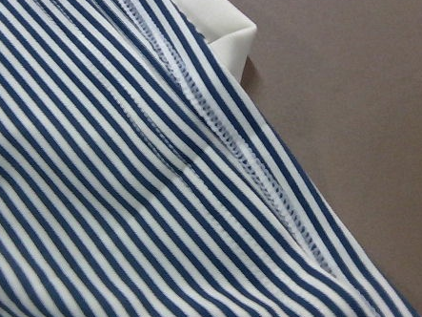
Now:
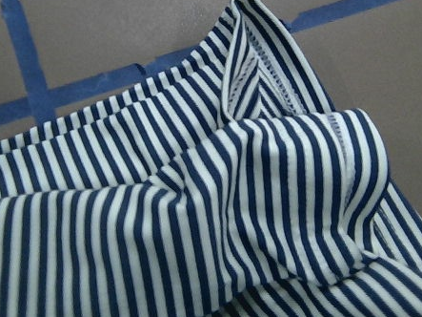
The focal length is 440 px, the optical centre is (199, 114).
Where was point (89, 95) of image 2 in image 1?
out of view
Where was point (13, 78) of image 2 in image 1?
out of view
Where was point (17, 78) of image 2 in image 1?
out of view
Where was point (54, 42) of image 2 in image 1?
out of view
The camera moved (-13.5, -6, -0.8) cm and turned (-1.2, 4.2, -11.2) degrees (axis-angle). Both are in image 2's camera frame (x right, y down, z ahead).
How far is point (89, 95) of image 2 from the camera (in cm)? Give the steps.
Match in image 1: out of view, so can't triangulate
Depth by eye ≈ 20.8 cm
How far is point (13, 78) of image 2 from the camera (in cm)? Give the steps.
Match in image 1: out of view, so can't triangulate
Depth by eye ≈ 20.6 cm
